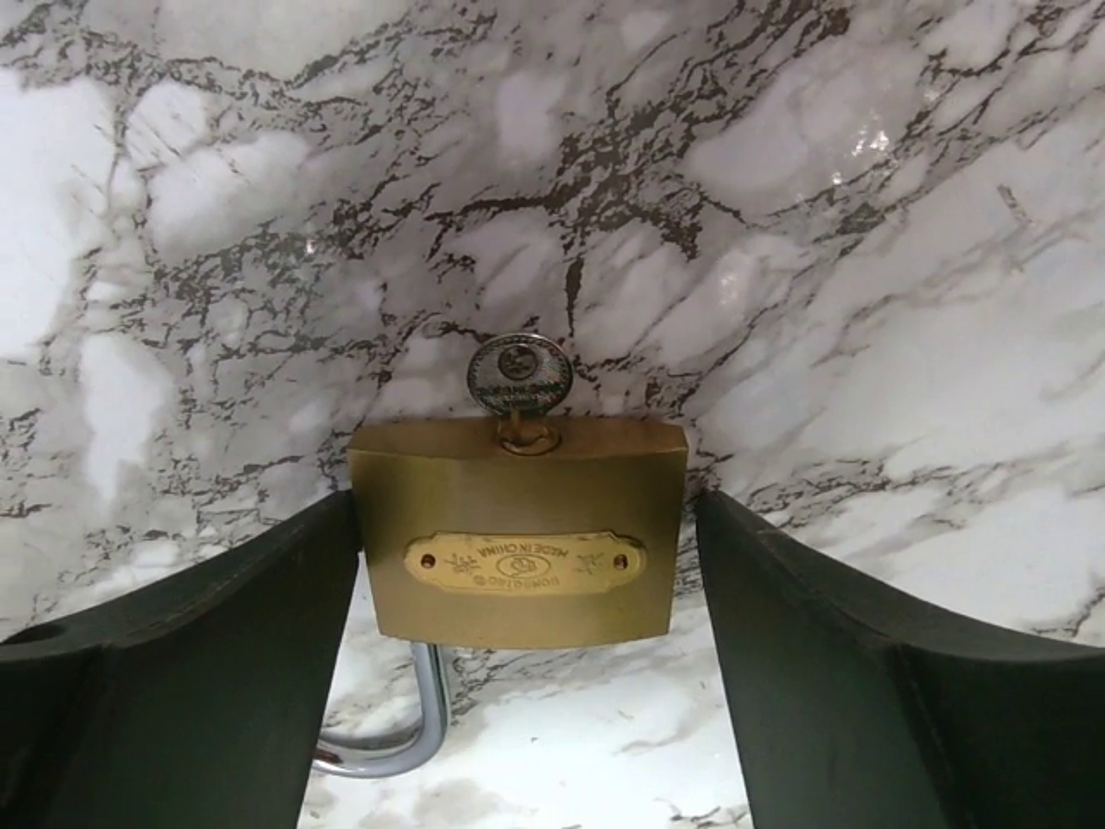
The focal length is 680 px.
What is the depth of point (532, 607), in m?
0.14
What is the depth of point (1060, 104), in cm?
11.5
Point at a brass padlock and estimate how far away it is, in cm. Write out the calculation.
Pixel: (520, 527)
Edge pixels: (354, 491), (682, 491)
Size in pixels = 682 - 354 = 328 px
Actual size ~ 6.7 cm
Distance = focal length * actual size / size in pixels = 680 * 6.7 / 328 = 13.9 cm
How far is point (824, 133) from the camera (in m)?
0.12
